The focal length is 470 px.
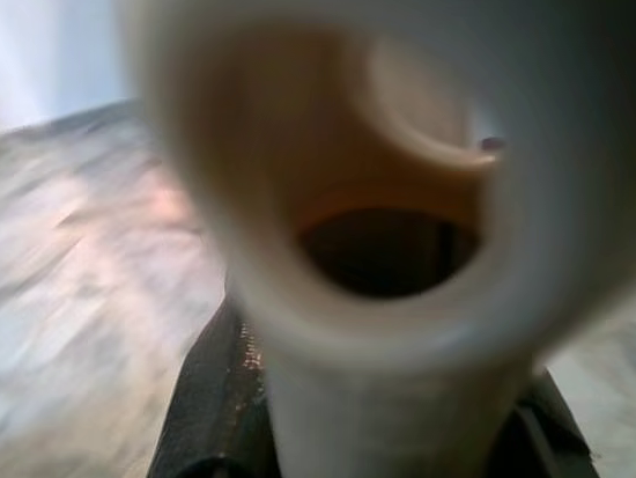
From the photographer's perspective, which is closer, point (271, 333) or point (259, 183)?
point (271, 333)

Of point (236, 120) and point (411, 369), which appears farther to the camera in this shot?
point (236, 120)

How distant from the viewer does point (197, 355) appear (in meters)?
0.076

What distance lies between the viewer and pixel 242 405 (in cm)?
6.9

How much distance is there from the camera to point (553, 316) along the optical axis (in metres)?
0.070

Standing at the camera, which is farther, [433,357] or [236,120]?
[236,120]

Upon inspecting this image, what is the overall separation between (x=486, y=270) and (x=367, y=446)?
0.102 feet

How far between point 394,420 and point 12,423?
115.6 cm

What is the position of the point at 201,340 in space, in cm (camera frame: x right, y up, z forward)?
(-2.0, -1.7, 7.9)

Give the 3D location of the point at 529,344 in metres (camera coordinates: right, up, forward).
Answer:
(0.030, -0.015, 0.067)

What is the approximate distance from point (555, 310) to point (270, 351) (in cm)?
4.3

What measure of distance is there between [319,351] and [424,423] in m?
0.016

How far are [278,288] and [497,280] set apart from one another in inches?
1.28

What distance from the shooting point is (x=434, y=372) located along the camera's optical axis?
2.31 inches

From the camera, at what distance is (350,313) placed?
6.3 cm

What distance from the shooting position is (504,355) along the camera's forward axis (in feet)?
0.207

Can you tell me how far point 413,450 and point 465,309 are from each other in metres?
0.020

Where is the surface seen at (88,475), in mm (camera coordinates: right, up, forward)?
(-420, -432, 861)

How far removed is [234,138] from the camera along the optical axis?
0.103 meters

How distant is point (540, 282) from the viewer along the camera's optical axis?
7.1 centimetres

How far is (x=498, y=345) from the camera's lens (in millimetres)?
63
